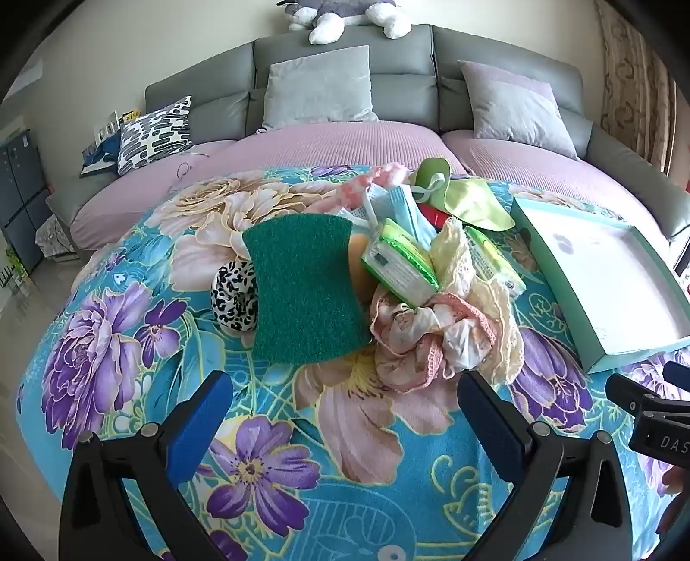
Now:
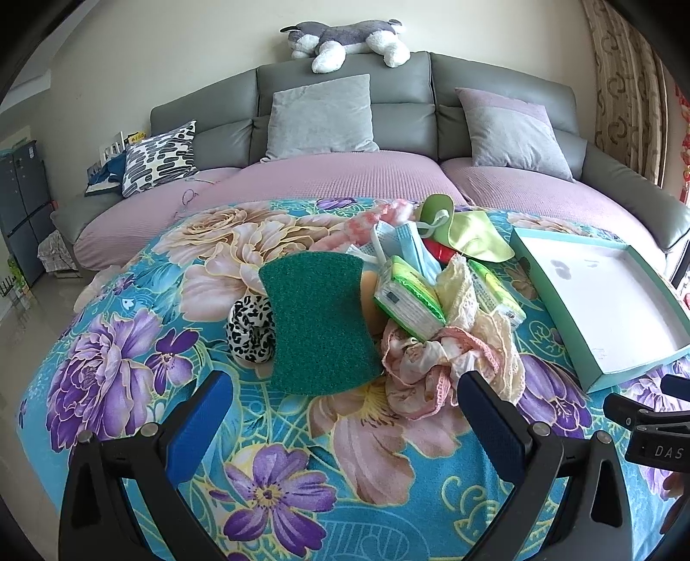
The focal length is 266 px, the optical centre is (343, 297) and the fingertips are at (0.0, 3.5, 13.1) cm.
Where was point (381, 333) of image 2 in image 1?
[370, 299]
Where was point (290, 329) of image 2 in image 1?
[273, 294]
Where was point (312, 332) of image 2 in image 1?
[296, 296]
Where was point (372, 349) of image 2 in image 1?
[360, 315]
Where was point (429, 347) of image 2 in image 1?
[420, 314]
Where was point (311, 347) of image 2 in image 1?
[295, 312]
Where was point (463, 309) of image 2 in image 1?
[458, 274]
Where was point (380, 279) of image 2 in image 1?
[370, 242]
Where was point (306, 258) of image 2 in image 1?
[292, 220]
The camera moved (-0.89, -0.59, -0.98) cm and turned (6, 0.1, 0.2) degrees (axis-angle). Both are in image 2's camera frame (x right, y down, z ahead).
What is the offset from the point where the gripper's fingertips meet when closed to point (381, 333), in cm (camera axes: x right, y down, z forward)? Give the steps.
In image 1: (370, 299)
Lens distortion: small
Corrected for the turn = (370, 299) rotated by (-6, -0.1, -0.2) degrees = (370, 327)
Parallax in x = 370 - 381 = -11 px
Pixels from centre = 370 - 343 = 27 px
Depth = (focal length * move right - pixels from centre * move ahead) / parallax = (266 * (-0.89) - 27 * (-0.98)) / (-11) = (-236.74 - (-26.46)) / (-11) = -210.28 / (-11) = 19.1 cm
Right of the camera = (x - centre x) * depth / focal length = (381 - 343) * 19.1 / 266 = 2.7 cm
Down from the camera = (y - centre y) * depth / focal length = (333 - 297) * 19.1 / 266 = 2.6 cm
Offset = (right, down, depth) - fingertips = (2.7, 2.6, 19.1) - (0.0, 3.5, 13.1) = (2.7, -0.9, 6.0) cm
Would closing now pinch that exact spot? no
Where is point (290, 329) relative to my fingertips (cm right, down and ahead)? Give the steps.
In image 1: (273, 294)
Lens distortion: small
Corrected for the turn = (273, 294) rotated by (-6, -0.1, -0.2) degrees = (272, 322)
Parallax in x = 272 - 290 = -18 px
Pixels from centre = 272 - 343 = -71 px
Depth = (focal length * move right - pixels from centre * move ahead) / parallax = (266 * (-0.89) - (-71) * (-0.98)) / (-18) = (-236.74 - 69.58) / (-18) = -306.32 / (-18) = 17.0 cm
Right of the camera: about -3.5 cm
Down from the camera: about 2.2 cm
Offset = (right, down, depth) - fingertips = (-3.5, 2.2, 17.0) - (0.0, 3.5, 13.1) = (-3.5, -1.3, 3.9) cm
Would closing now pinch that exact spot? no
